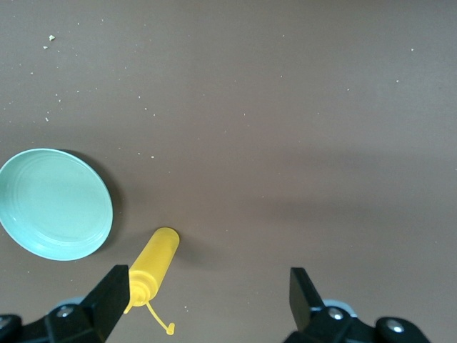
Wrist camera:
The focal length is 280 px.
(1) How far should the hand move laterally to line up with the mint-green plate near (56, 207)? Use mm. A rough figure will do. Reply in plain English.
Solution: About 289 millimeters left.
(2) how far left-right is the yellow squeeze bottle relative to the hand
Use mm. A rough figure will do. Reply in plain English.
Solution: 96 millimeters left.
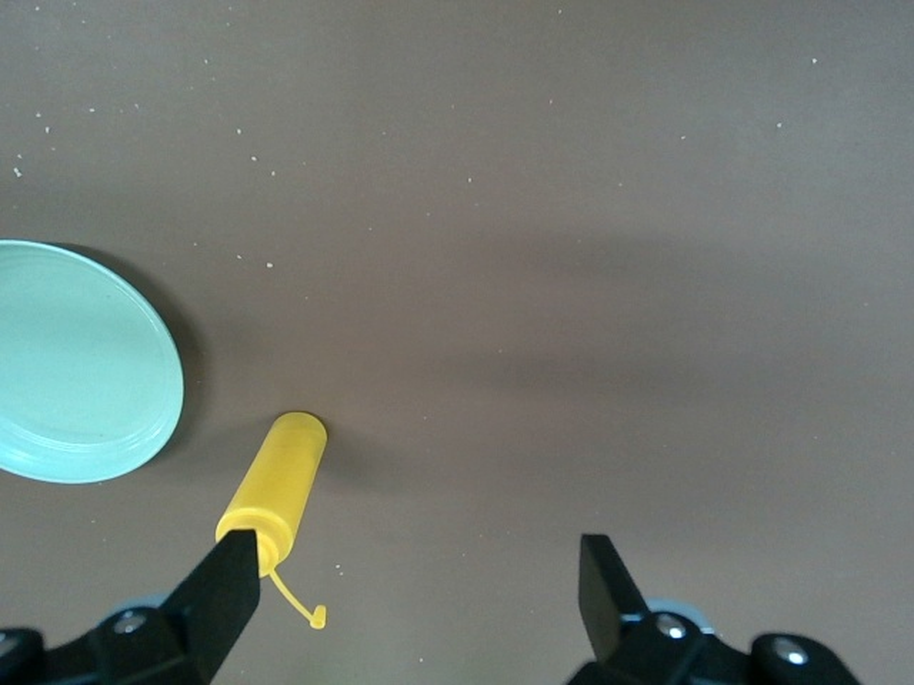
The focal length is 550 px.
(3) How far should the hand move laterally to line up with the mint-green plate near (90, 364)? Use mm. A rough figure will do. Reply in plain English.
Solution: About 279 millimeters left.
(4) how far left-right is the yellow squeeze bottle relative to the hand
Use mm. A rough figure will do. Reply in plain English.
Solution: 112 millimeters left.
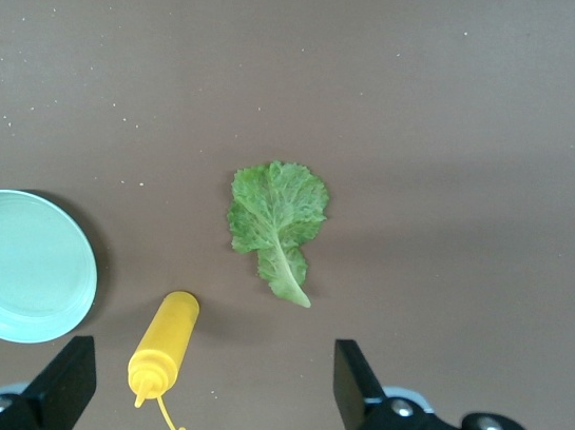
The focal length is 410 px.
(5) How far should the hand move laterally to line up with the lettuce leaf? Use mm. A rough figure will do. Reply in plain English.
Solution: About 47 millimeters right.
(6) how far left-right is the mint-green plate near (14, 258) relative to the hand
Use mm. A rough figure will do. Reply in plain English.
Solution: 276 millimeters left.
